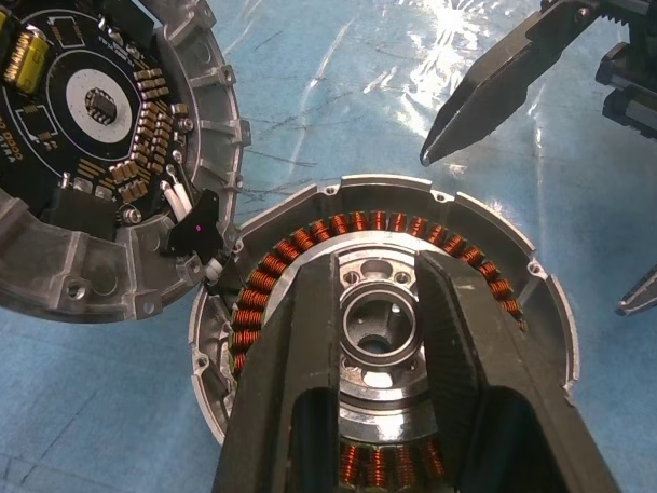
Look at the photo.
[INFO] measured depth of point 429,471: 88 millimeters
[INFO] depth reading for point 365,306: 111 millimeters
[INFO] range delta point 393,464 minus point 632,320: -42 millimeters
